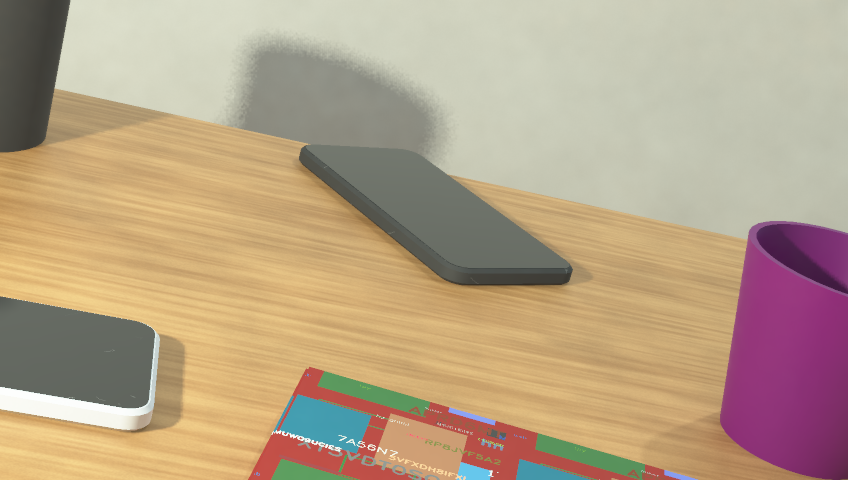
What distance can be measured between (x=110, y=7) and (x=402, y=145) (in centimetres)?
22.2

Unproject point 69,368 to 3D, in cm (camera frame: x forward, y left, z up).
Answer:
(53.6, 11.5, -4.2)

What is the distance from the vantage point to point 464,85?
1.155m

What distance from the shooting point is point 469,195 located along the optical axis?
81.1 cm

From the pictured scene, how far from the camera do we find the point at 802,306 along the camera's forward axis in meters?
0.597

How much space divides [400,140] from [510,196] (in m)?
0.321

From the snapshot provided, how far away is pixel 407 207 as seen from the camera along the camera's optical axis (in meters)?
0.770

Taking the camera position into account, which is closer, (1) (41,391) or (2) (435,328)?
(1) (41,391)

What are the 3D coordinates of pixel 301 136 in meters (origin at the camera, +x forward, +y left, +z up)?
(1.159, 0.086, 0.072)

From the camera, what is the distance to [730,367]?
25.14 inches

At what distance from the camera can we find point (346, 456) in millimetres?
513

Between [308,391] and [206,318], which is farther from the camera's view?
[206,318]

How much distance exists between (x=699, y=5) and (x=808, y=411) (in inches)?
22.97

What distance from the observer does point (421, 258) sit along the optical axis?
2.393 feet

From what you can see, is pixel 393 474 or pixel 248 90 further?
pixel 248 90

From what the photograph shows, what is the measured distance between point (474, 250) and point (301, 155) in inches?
4.80

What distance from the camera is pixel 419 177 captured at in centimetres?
81.8
